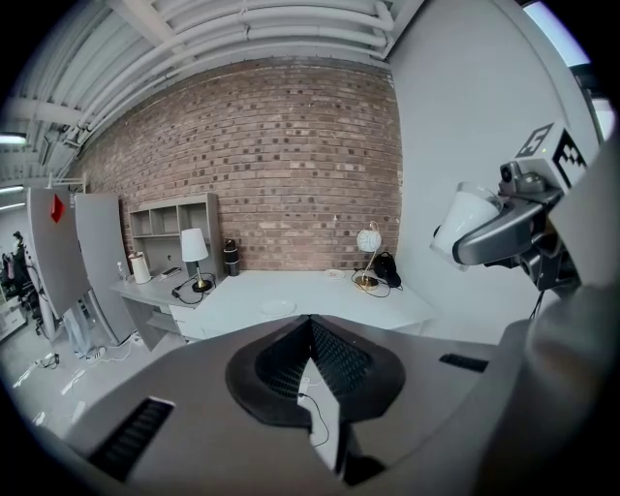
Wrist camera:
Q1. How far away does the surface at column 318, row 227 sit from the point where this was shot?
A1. Approx. 101.4 centimetres.

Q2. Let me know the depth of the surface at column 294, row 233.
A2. Approx. 101.7 centimetres.

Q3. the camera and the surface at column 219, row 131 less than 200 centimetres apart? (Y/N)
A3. Y.

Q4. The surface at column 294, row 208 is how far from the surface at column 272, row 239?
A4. Approx. 26.5 centimetres.

